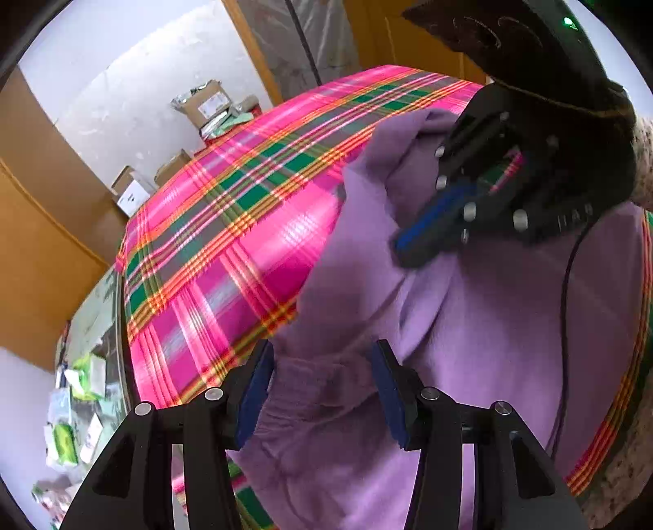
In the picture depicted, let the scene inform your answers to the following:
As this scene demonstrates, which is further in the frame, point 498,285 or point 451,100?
point 451,100

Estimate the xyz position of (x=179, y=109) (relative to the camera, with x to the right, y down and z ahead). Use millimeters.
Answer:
(-676, -793, 812)

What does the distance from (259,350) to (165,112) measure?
1.303 m

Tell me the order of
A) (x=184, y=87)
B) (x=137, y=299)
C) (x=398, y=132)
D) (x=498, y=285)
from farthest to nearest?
1. (x=184, y=87)
2. (x=137, y=299)
3. (x=398, y=132)
4. (x=498, y=285)

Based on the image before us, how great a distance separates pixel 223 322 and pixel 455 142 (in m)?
0.234

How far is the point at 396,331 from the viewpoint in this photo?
141 mm

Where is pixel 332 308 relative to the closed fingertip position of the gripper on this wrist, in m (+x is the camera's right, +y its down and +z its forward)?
(0.004, -0.017, 0.030)

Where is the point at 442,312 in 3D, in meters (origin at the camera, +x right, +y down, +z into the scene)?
(0.076, 0.021, 0.152)

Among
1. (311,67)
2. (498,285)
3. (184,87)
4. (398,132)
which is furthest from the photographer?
(311,67)

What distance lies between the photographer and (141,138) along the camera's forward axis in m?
0.816

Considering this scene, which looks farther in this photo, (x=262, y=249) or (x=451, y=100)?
(x=451, y=100)

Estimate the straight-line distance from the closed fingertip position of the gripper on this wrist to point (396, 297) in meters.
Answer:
0.053

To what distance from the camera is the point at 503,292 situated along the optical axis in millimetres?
153

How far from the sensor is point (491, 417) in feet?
0.207

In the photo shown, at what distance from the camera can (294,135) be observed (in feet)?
1.154

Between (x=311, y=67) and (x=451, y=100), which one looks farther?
(x=311, y=67)

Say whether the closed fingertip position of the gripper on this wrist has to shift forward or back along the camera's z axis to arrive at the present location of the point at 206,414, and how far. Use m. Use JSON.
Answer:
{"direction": "back", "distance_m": 0.066}

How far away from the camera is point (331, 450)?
0.427ft

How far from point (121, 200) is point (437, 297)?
132.5 cm

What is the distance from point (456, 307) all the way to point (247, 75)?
135.7 centimetres

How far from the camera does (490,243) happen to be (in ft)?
0.558

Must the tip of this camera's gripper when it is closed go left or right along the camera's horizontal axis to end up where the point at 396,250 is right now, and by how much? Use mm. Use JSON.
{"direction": "right", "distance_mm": 40}

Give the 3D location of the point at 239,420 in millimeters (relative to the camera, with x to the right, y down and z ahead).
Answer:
(-27, 45, 68)

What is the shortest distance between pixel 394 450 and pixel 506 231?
0.127m

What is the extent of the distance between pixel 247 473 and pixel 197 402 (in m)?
0.124

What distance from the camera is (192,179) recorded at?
38.1 cm

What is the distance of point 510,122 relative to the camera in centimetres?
9.5
